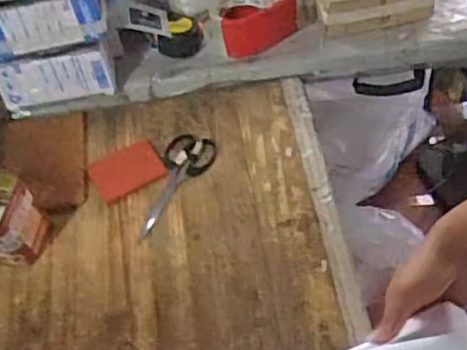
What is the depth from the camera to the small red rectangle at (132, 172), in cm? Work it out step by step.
Edge pixels: (94, 187), (158, 153)
Physical span across the view ~ 10.0 cm
Span in the image = sqrt((158 - 94)**2 + (187 - 153)**2) = 72 px
Focal length ~ 620 px
Distance from the camera = focal length * physical span / span in the image = 620 * 10.0 / 72 = 86.1 cm
